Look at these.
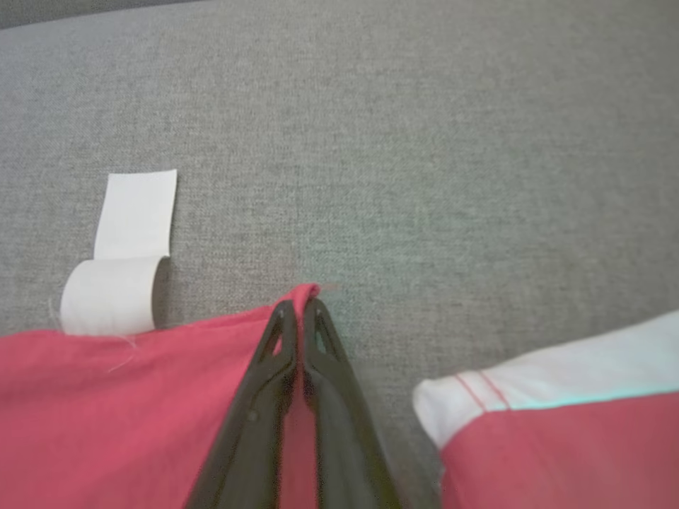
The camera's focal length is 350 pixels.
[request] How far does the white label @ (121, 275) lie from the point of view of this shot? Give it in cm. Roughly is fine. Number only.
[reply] 10
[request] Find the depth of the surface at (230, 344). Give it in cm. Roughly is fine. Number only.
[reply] 9
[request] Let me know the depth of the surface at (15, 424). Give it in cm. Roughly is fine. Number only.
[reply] 8
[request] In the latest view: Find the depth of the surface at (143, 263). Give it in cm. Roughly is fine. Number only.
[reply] 10
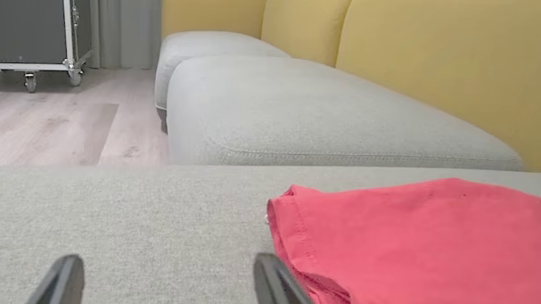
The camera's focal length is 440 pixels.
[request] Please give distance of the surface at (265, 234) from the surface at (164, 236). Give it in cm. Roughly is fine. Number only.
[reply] 7
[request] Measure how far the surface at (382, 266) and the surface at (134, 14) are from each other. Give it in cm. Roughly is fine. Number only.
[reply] 360
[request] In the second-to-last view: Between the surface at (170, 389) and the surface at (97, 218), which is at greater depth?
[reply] surface at (97, 218)
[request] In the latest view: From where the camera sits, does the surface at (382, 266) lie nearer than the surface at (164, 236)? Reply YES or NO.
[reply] YES
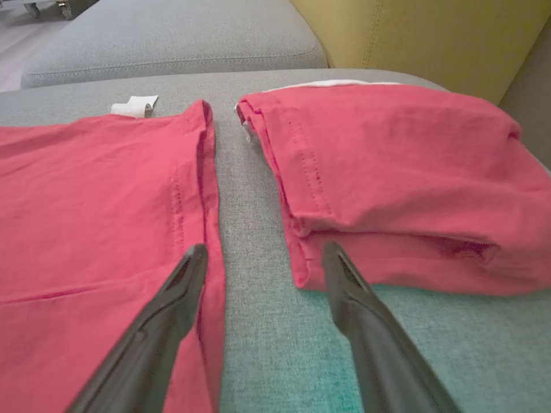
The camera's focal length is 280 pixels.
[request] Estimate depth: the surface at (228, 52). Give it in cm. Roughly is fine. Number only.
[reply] 48
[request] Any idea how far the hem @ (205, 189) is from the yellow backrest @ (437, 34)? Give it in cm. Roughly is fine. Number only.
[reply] 47
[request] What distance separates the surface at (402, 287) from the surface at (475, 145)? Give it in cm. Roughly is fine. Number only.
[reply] 9
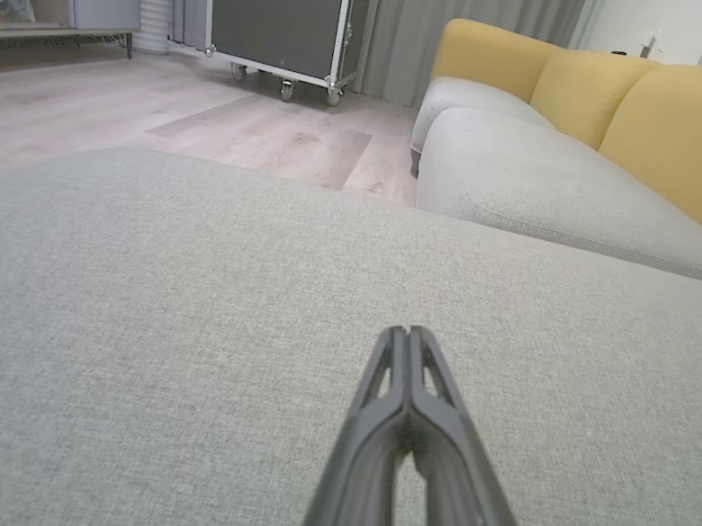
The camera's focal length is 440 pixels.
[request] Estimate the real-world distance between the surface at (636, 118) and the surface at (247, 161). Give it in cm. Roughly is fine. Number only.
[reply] 130
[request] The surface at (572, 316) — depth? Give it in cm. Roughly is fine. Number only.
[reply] 30
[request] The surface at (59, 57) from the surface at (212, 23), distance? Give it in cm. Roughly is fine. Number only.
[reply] 76
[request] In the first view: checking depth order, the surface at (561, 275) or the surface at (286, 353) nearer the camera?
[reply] surface at (286, 353)
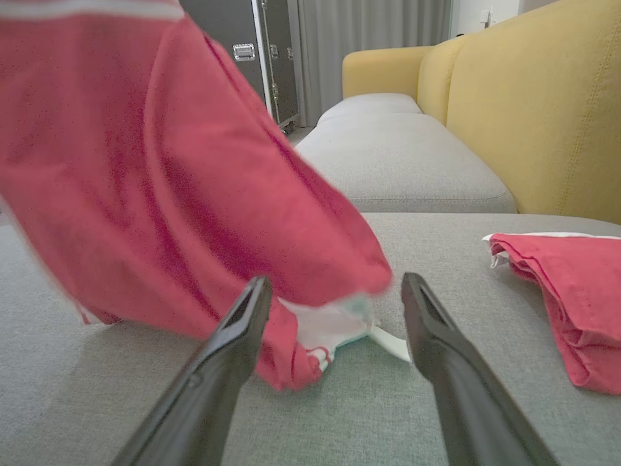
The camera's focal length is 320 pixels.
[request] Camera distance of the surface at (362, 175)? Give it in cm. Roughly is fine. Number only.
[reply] 67
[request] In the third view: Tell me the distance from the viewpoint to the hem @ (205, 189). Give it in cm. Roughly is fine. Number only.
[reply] 17
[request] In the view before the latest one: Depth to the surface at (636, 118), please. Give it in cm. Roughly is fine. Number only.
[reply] 134
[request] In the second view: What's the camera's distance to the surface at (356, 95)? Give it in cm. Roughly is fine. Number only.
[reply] 101
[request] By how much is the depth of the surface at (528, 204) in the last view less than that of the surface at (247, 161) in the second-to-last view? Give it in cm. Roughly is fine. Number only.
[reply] 102
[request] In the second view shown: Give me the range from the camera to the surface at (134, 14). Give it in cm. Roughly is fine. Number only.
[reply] 348
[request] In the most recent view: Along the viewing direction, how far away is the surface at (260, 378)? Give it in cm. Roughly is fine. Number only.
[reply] 20
